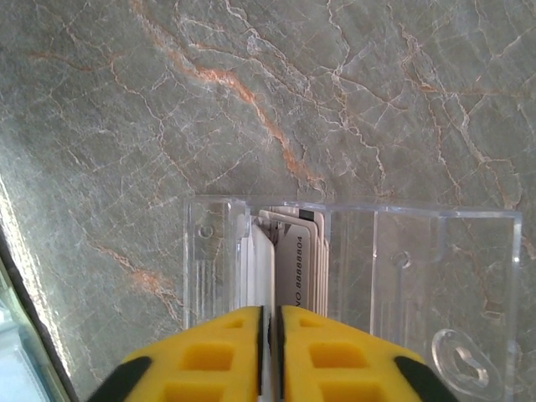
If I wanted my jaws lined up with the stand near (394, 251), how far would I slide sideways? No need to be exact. 3 inches right
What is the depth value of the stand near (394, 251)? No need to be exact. 7 inches
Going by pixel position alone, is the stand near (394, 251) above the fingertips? yes
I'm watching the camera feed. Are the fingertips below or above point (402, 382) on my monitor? above
